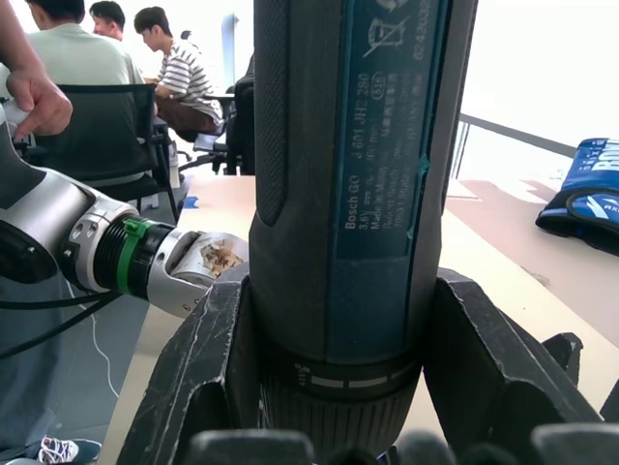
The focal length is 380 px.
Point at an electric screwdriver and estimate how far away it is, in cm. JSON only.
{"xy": [360, 77], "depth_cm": 5.6}
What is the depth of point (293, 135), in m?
0.060
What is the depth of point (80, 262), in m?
0.251
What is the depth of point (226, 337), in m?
0.061
